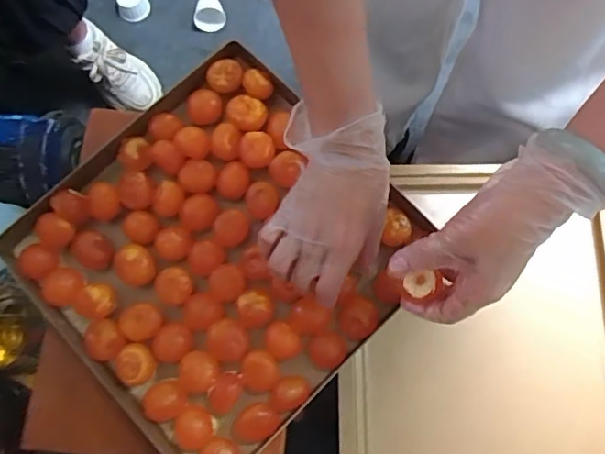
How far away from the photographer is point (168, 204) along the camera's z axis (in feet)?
1.531

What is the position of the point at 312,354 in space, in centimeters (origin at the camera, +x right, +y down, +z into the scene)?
(0.8, 10.8, 44.7)

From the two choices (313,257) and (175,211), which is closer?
(313,257)

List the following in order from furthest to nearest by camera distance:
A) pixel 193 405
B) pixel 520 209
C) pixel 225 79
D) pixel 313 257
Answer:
pixel 225 79 → pixel 193 405 → pixel 313 257 → pixel 520 209

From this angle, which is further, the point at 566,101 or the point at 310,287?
the point at 566,101

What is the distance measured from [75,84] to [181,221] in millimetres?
1175

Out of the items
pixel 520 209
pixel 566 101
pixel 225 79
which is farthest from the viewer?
pixel 566 101

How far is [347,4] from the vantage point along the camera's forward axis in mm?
339

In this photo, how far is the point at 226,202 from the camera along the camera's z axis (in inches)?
18.75

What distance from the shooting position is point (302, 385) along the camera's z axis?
0.426m

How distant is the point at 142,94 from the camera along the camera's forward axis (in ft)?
3.750

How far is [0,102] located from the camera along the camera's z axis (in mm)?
1263

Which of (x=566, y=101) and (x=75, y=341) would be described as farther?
(x=566, y=101)

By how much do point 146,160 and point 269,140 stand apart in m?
0.113

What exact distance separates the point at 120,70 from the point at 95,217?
72.9cm

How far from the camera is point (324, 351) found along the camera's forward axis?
1.439ft

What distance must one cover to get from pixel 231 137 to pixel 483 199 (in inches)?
9.31

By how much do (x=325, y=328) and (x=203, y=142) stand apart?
0.647ft

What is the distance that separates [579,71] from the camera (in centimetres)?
60.1

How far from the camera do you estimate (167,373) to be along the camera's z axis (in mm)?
455

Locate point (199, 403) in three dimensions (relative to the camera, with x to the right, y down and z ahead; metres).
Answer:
(-0.086, 0.147, 0.445)

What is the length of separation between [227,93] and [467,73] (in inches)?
14.06

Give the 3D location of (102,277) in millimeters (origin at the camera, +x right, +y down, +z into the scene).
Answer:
(-175, 44, 472)
